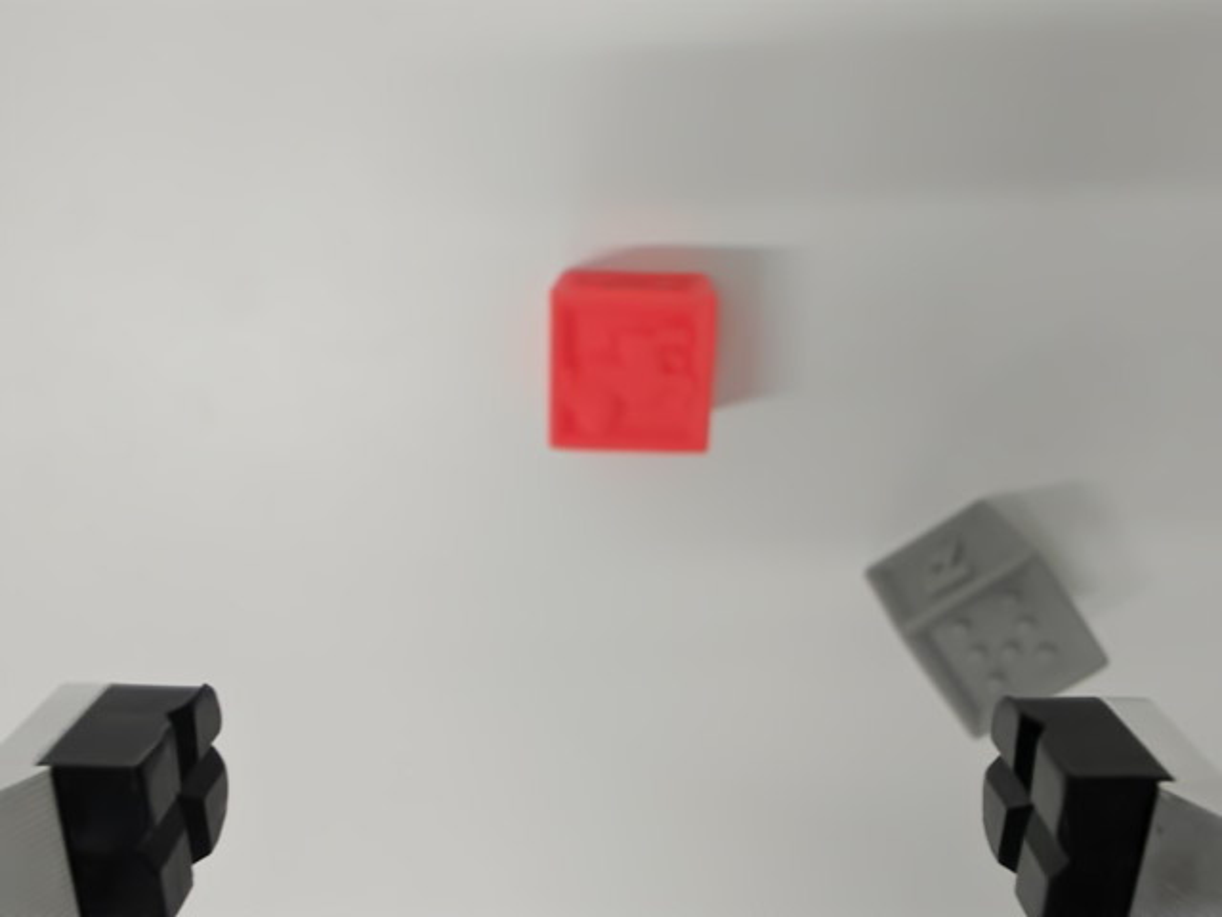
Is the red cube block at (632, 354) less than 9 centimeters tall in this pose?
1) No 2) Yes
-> 2
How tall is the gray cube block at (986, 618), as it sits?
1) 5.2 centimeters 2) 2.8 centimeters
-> 1
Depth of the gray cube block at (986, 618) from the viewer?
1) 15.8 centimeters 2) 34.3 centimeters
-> 2
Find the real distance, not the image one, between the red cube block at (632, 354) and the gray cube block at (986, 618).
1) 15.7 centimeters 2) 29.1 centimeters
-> 1
